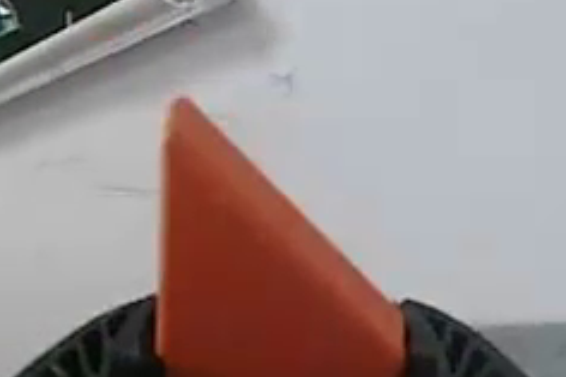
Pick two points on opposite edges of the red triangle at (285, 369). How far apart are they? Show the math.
Real size ~ 2.6 cm
Endpoints: (164, 364), (399, 374)
Size in the image = sqrt((399 - 164)**2 + (374 - 364)**2) = 235 px
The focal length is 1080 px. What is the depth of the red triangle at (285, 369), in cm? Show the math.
Distance = focal length * real size / size in the image = 1080 * 2.6 / 235 = 11.9 cm
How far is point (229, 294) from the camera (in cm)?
11.6
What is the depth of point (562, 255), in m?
0.609
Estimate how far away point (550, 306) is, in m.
0.628
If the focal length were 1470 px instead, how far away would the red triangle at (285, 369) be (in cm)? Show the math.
Distance = focal length * real size / size in the image = 1470 * 2.6 / 235 = 16.3 cm
